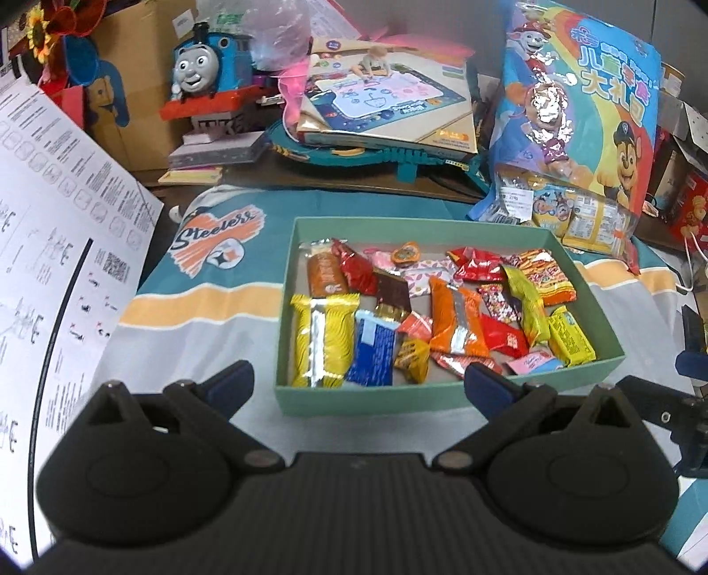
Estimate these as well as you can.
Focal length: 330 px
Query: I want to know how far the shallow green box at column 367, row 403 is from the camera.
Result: ~0.27 m.
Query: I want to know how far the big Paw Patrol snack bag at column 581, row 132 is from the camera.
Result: ~0.42 m.
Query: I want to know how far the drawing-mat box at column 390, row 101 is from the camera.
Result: ~0.51 m.
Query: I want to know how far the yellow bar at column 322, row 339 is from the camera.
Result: ~0.31 m.
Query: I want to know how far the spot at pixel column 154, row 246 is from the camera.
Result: ~0.56 m.
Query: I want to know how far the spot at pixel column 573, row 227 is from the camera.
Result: ~0.49 m.
